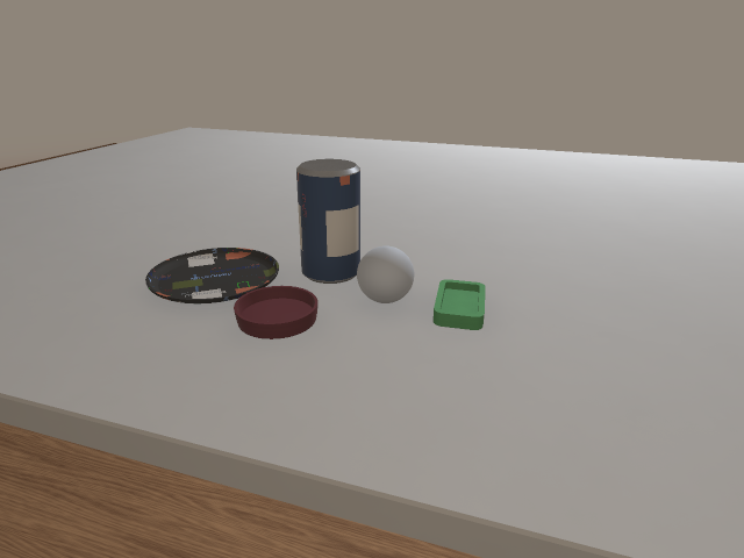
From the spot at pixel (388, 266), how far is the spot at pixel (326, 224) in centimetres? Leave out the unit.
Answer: 8.6
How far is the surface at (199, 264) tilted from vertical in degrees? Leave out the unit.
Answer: 88
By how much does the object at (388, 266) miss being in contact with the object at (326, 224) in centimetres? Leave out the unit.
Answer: 2.8
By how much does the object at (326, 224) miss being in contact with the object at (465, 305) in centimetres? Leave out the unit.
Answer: 9.4
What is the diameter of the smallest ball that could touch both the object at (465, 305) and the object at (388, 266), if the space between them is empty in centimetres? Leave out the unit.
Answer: 2.6
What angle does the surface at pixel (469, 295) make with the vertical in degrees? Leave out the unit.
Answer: 88
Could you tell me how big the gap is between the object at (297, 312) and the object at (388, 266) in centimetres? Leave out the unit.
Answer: 4.4
